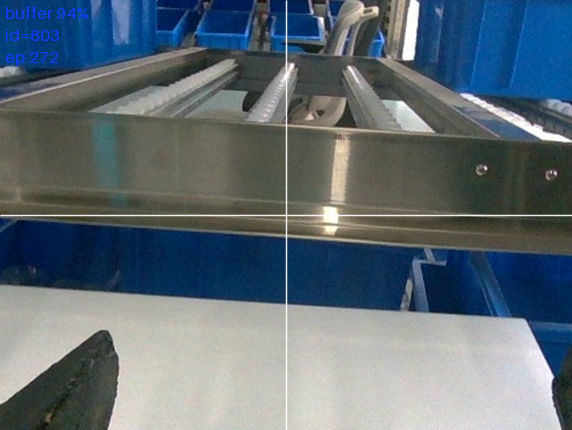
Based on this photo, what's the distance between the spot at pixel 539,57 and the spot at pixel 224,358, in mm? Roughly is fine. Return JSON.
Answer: {"answer_mm": 773}
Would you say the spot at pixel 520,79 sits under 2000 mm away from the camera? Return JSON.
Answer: {"answer": true}
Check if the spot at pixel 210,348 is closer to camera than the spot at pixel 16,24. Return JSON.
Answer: {"answer": true}
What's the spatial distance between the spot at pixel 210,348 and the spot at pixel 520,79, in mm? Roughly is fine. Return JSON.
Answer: {"answer_mm": 750}
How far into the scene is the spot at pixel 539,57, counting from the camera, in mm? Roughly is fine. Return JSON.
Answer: {"answer_mm": 913}
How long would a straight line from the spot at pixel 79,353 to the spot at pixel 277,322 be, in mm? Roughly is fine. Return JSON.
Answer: {"answer_mm": 428}
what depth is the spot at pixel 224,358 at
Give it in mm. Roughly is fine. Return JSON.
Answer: {"answer_mm": 463}
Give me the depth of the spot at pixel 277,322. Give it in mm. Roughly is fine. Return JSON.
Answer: {"answer_mm": 508}
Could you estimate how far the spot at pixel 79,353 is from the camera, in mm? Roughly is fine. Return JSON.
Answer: {"answer_mm": 88}
